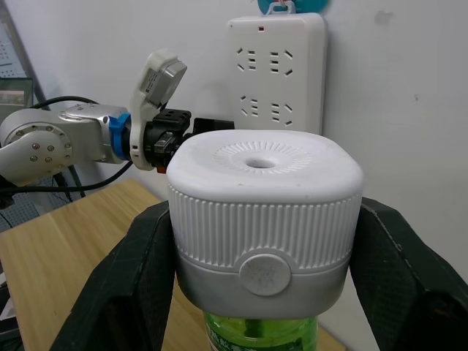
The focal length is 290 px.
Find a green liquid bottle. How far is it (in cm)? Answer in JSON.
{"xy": [229, 334], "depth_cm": 8.4}
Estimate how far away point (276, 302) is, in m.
0.07
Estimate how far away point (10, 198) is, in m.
0.27
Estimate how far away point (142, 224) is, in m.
0.08
